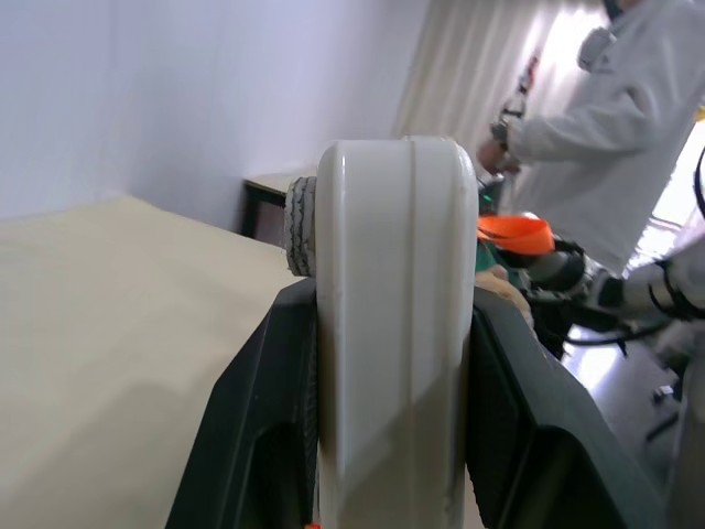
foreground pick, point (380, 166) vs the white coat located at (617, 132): Point (380, 166).
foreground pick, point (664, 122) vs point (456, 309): Point (456, 309).
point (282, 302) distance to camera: 7.9 cm.
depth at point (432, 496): 7.4 cm.
